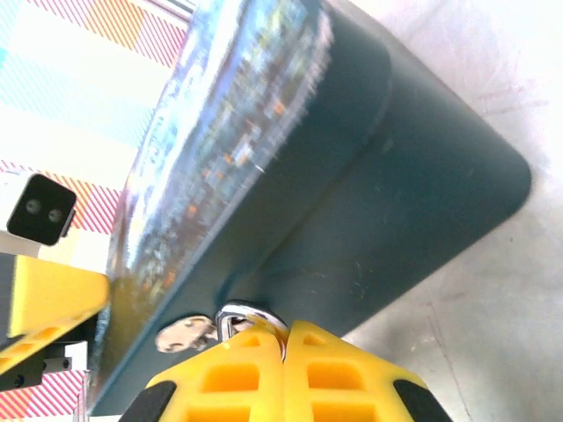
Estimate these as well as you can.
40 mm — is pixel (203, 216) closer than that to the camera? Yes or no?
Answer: no
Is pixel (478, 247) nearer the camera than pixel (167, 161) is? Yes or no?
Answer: yes
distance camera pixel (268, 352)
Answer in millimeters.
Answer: 74
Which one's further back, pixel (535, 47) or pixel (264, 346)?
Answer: pixel (535, 47)
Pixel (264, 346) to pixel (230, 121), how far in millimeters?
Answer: 53
